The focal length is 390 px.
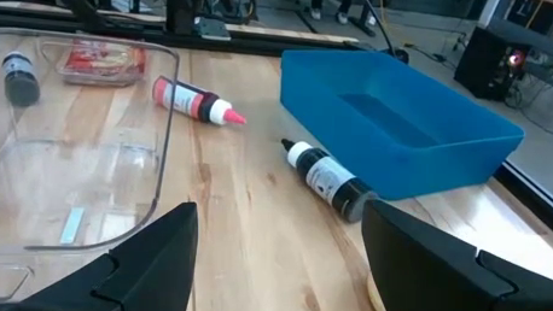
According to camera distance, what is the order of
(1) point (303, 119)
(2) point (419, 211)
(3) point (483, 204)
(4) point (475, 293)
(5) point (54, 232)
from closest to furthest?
1. (4) point (475, 293)
2. (5) point (54, 232)
3. (2) point (419, 211)
4. (3) point (483, 204)
5. (1) point (303, 119)

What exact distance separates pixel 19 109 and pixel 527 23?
13.743 feet

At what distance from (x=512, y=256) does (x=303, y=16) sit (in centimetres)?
422.7

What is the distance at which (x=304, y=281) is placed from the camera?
29.2cm

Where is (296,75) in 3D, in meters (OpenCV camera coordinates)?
(0.024, -0.102, 0.500)

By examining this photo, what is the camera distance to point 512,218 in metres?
0.412

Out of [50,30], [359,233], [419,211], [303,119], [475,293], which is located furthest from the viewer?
[50,30]

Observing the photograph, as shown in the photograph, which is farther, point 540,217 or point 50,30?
point 50,30

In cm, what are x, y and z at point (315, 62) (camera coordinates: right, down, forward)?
(5.5, -13.2, 55.9)

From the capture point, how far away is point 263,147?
44.1 centimetres

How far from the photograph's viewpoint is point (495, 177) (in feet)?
1.544

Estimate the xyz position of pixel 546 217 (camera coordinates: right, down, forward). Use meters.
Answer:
(0.276, 0.064, 0.415)

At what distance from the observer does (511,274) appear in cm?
6.7

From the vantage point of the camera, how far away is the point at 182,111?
0.468 m

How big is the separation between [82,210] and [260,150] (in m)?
0.196

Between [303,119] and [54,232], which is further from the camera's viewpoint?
[303,119]

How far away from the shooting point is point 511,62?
318.7cm

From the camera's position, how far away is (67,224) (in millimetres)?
291

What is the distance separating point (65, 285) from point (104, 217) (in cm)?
26.7

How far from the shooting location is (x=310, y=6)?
177.51 inches

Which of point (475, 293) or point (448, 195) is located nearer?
point (475, 293)

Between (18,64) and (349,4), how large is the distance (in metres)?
4.507

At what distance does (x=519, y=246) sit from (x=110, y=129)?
1.388 ft
